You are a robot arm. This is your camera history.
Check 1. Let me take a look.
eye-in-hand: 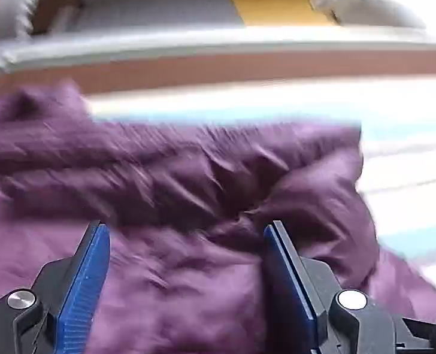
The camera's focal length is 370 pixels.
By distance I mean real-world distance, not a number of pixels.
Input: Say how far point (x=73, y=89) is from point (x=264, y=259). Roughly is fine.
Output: 15 centimeters.
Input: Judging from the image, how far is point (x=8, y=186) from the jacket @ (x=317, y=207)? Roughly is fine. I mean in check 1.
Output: 12 centimeters.
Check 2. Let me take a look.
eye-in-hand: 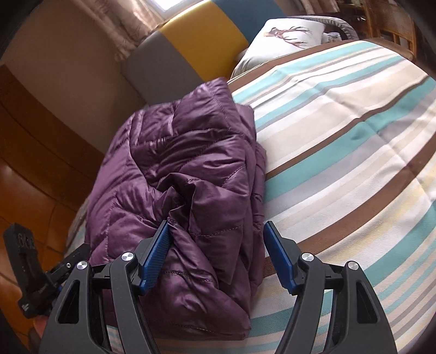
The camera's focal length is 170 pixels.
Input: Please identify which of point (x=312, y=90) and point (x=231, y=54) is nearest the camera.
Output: Point (x=312, y=90).
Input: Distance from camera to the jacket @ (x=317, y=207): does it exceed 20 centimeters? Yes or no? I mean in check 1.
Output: No.
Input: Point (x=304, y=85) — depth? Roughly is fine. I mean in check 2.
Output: 21 centimeters.
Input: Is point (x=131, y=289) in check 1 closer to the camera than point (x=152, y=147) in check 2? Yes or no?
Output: Yes.
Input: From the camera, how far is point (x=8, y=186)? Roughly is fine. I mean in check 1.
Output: 14 centimeters.
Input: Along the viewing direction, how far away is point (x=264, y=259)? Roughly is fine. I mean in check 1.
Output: 12 centimeters.
